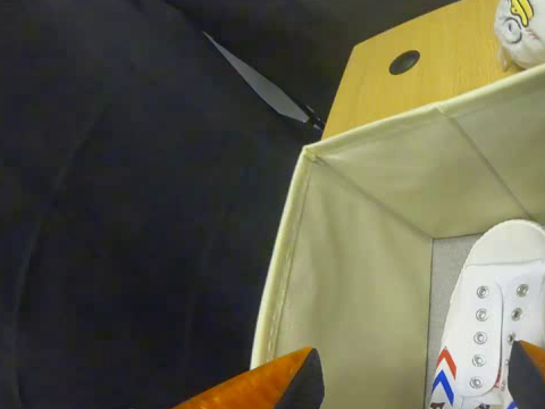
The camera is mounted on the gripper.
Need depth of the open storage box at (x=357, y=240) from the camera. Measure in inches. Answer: 9.5
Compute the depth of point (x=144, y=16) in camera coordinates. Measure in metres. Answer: 0.737
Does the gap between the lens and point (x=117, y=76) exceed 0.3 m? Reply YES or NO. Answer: YES.
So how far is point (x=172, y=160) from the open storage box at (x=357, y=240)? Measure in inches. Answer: 25.5
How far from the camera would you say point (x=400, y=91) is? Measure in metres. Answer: 0.485
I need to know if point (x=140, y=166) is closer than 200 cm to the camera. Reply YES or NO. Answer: YES.
